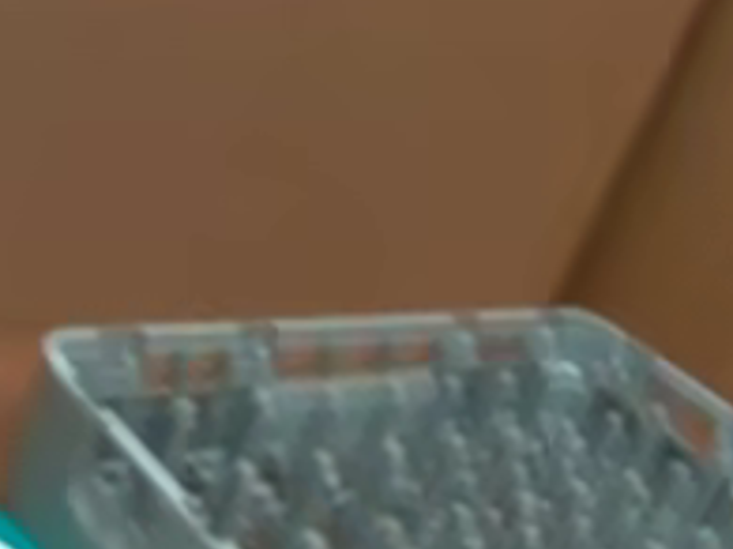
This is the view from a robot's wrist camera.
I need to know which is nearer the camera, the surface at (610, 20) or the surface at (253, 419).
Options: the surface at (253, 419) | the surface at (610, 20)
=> the surface at (253, 419)
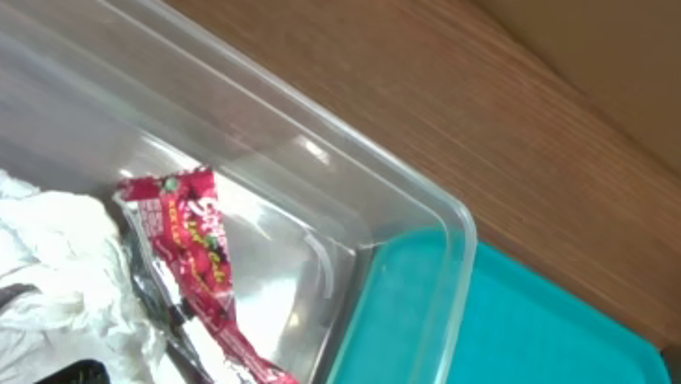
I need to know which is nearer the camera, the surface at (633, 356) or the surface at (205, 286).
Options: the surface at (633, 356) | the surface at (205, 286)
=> the surface at (205, 286)
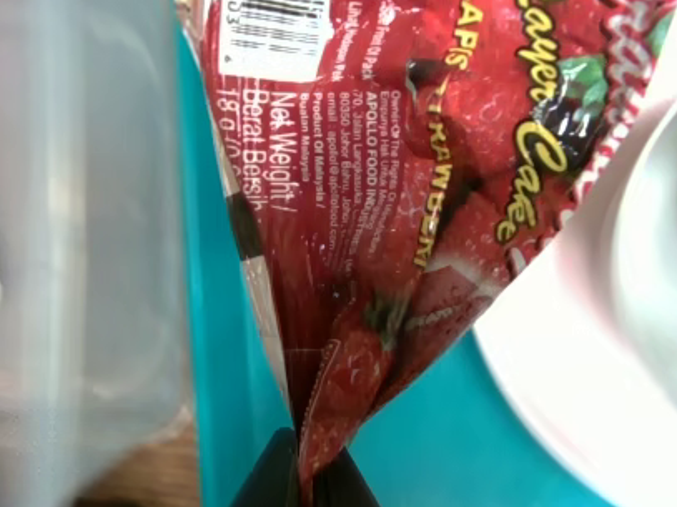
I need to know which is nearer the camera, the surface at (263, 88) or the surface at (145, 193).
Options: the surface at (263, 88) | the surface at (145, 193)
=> the surface at (263, 88)
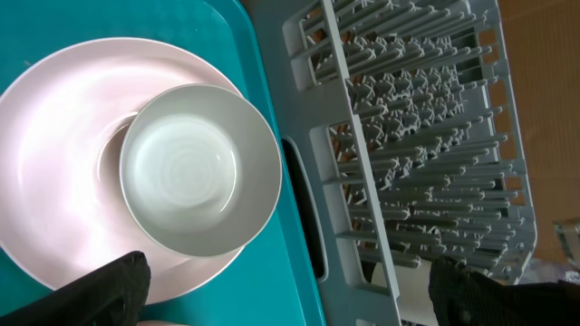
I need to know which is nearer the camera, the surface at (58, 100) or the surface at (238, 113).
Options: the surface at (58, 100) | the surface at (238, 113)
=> the surface at (58, 100)
